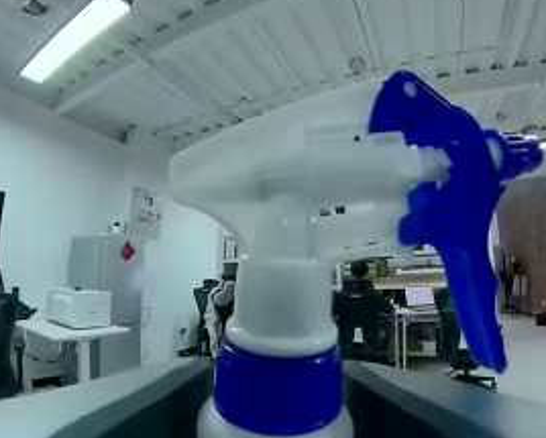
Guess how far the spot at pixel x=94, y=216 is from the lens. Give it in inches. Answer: 118.9 in
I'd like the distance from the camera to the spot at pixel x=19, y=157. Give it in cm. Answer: 235.9 cm
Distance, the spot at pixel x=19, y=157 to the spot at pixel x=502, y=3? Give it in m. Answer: 4.138 m
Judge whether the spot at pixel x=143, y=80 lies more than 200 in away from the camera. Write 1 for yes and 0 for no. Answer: 0
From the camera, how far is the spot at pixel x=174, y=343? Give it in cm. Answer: 371.8 cm
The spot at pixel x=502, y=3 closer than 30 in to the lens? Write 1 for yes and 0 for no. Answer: 0
